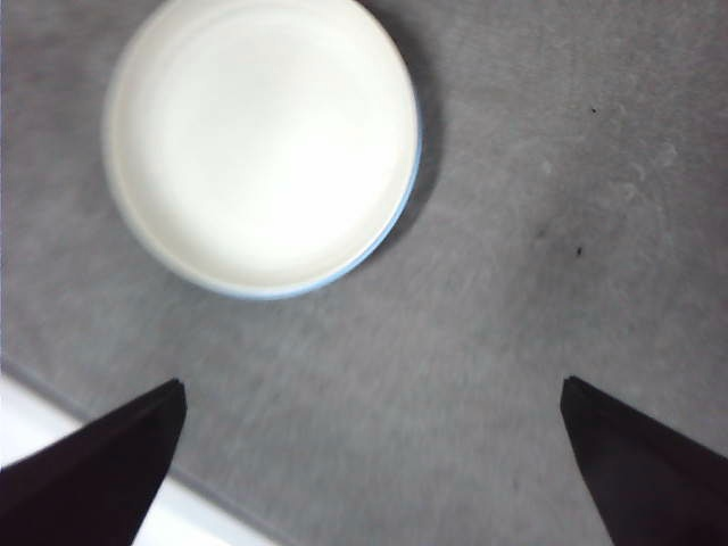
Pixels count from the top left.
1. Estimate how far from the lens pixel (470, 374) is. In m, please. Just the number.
0.319
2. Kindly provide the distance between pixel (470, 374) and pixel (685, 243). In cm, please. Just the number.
14.7
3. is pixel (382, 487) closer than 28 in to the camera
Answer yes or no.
Yes.
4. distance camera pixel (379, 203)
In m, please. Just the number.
0.321
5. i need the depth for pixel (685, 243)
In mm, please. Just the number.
300
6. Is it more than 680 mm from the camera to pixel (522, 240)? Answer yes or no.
No.
